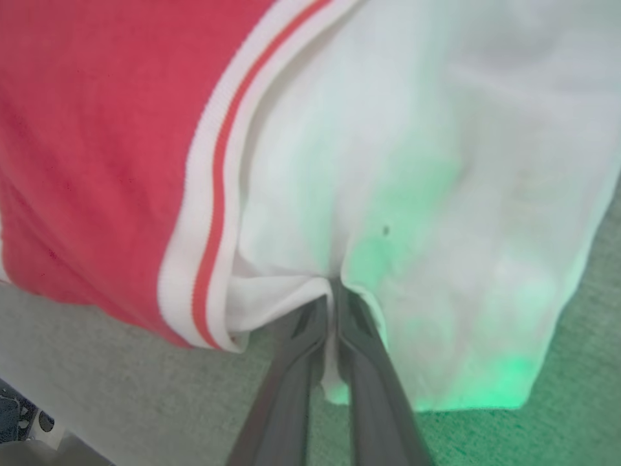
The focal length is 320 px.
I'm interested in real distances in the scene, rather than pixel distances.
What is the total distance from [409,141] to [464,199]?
0.081 ft

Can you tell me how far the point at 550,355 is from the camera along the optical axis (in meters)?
0.087

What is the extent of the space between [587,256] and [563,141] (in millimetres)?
33

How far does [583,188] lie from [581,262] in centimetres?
2.2

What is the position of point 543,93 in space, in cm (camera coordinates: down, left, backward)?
(-3.9, -6.6, -8.7)

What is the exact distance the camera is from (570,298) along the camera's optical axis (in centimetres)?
8.5

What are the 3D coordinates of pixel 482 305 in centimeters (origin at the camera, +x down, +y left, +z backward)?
(2.0, -4.8, -8.8)

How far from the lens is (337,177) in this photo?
9.5cm

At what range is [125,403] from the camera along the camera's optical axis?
0.120 meters

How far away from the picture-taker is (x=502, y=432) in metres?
0.091

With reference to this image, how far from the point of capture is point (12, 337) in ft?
0.423

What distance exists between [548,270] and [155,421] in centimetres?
14.0

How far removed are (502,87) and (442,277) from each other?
0.057m

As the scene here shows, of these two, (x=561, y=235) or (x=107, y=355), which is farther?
(x=107, y=355)

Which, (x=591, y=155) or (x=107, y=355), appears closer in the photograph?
(x=591, y=155)

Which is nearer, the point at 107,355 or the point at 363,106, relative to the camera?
the point at 363,106

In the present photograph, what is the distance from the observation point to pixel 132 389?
0.389ft

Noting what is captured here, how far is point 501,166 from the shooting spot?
0.093 metres

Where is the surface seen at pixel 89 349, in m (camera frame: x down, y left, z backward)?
(0.044, 0.083, -0.121)

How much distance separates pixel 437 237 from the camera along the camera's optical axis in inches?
3.76
